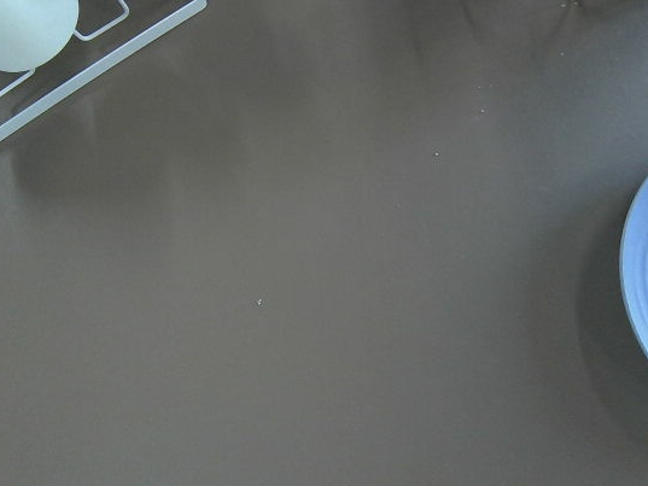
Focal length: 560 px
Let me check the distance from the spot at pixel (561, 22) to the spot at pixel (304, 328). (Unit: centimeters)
About 30.7 centimeters apart.
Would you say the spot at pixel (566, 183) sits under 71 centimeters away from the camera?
yes
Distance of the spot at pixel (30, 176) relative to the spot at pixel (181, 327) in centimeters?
Close to 17.1 centimeters.
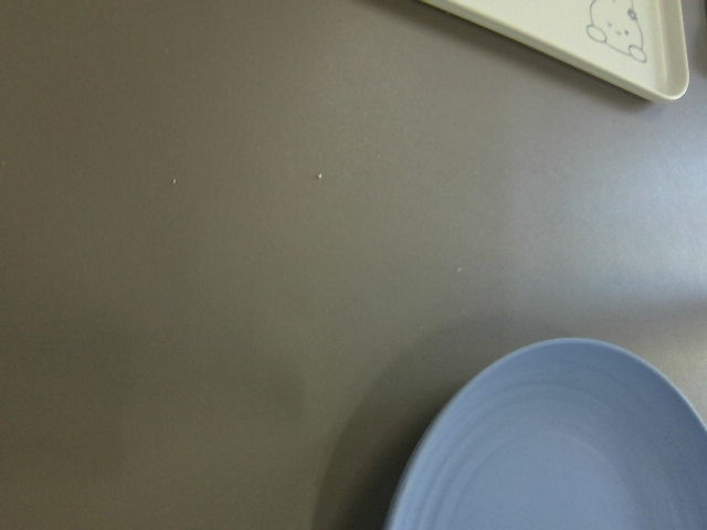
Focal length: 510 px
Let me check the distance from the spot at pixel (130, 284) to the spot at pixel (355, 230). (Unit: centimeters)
About 10.2 centimeters apart.
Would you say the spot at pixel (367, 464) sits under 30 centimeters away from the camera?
yes
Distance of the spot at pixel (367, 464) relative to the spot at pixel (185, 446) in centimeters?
Close to 7.8 centimeters.
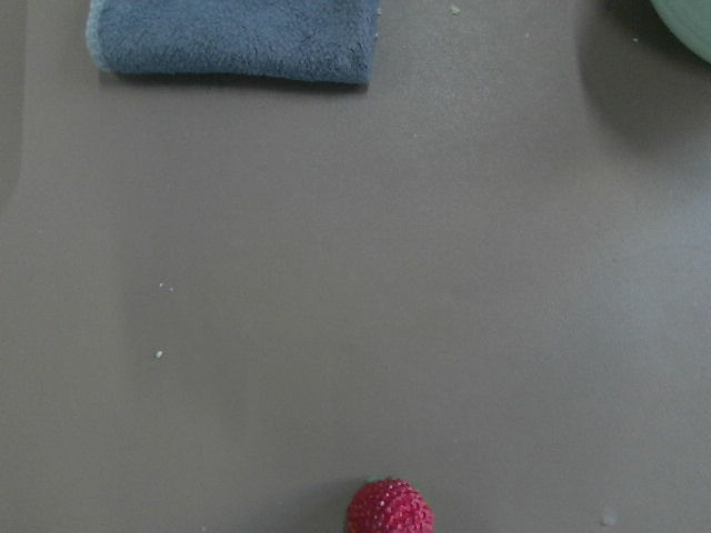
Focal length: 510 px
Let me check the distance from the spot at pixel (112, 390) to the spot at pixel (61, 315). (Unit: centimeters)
About 4.0 centimeters apart.
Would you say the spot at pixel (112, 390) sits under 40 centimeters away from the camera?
yes
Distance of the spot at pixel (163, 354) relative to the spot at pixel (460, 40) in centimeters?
Close to 18.8 centimeters.
